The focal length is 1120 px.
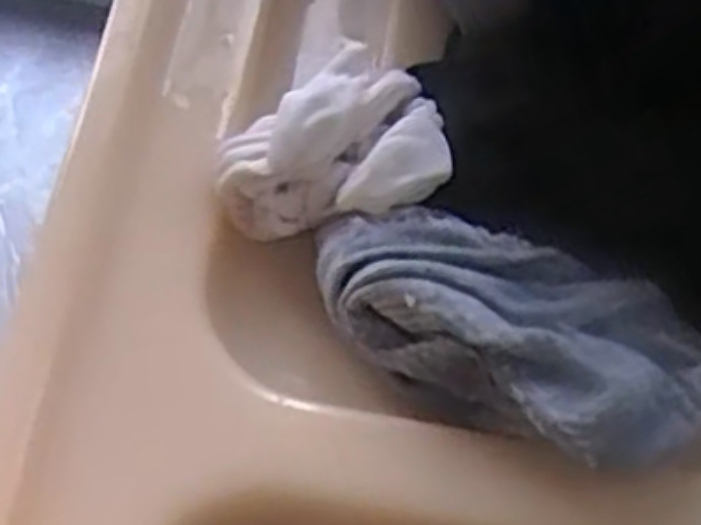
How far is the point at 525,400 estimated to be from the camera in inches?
12.65

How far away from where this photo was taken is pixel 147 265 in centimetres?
37.1

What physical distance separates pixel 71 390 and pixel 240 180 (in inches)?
3.41

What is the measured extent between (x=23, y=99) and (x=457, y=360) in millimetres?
1282

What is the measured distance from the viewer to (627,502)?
13.52 inches

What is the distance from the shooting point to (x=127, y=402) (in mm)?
352

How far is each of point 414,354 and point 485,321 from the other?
0.03 meters

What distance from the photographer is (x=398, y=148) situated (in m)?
0.34

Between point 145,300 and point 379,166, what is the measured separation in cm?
9.0

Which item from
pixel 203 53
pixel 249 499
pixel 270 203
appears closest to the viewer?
pixel 249 499

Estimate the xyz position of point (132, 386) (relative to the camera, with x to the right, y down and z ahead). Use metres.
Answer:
(-0.070, 0.040, 0.355)

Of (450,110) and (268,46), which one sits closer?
(450,110)

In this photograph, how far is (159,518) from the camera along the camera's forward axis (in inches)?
13.04

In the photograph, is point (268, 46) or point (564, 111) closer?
point (564, 111)

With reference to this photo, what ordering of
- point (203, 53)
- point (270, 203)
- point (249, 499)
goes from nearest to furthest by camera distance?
point (249, 499) → point (270, 203) → point (203, 53)

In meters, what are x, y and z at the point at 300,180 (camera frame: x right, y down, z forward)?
(-0.016, -0.026, 0.357)

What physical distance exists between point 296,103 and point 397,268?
6.2cm

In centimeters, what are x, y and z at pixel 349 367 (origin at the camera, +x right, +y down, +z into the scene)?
(0.0, 3.3, 35.3)

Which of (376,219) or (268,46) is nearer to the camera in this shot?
(376,219)

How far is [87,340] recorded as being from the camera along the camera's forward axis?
1.194ft

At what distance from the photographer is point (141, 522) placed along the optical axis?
33.1 cm

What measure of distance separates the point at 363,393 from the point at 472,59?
0.11 metres

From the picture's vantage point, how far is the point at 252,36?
1.333ft
